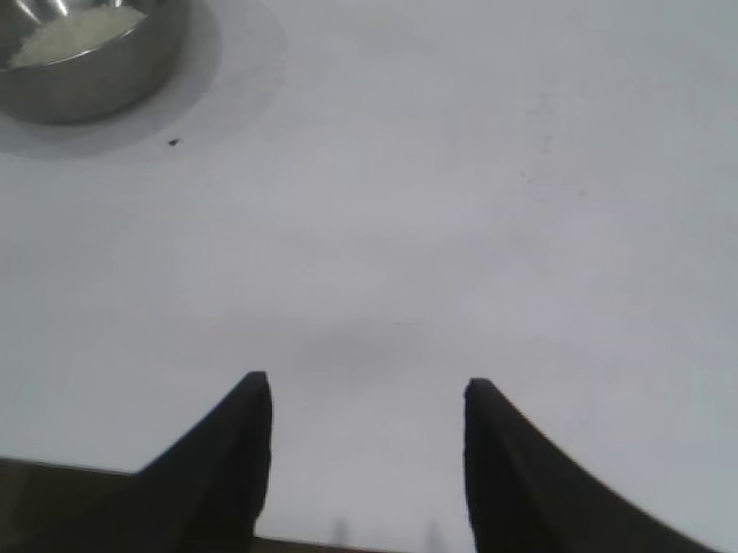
What's the camera depth reading for point <389, 31>, in metres?
=> 0.448m
the depth at point <317, 325>, in metres?
=> 0.336m
Compute the depth of point <112, 358> in camera coordinates. Report lengths in metres.
=> 0.330m
How far does point <181, 345> sit from point <399, 237>, in metres?
=> 0.141m
